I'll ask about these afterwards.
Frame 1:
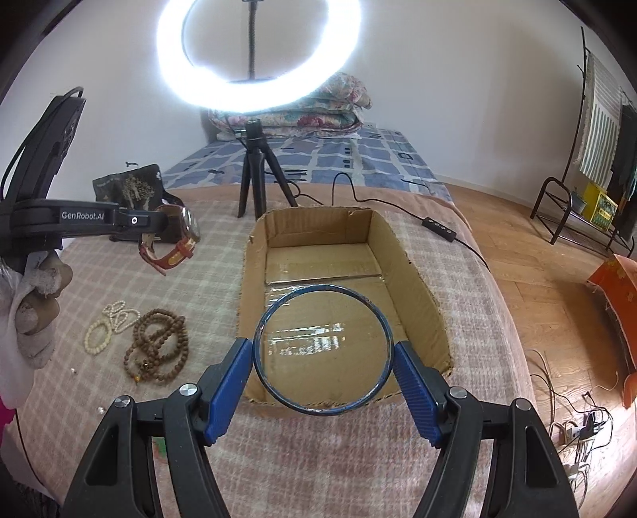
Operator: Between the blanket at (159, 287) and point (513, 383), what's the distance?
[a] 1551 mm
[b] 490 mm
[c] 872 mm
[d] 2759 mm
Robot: b
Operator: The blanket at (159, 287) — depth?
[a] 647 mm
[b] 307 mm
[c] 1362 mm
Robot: b
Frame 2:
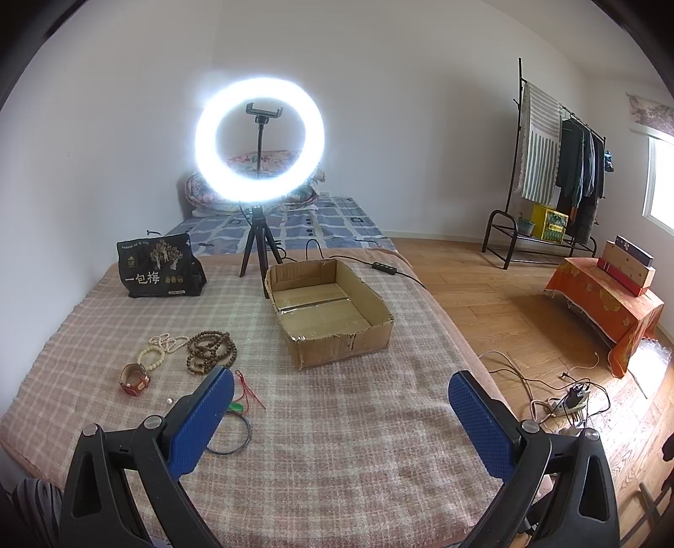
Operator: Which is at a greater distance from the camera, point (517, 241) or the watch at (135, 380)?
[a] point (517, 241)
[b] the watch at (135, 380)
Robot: a
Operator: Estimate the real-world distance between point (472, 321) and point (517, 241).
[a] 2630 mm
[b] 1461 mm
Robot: b
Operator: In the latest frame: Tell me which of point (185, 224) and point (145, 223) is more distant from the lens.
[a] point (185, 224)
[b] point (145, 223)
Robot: a
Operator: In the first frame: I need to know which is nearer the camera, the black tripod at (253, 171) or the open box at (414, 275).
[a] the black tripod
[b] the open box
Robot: b
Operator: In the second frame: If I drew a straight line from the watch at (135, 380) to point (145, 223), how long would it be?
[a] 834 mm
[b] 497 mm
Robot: a
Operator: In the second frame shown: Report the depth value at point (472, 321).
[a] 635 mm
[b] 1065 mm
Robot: b
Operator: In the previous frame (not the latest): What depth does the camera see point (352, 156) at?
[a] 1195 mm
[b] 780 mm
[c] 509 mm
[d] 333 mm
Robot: b
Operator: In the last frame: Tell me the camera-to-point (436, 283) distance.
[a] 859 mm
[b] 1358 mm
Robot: b
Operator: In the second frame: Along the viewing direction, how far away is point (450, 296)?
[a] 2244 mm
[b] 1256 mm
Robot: b
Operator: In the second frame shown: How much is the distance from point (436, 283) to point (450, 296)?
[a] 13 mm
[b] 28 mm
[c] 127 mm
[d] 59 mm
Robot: c
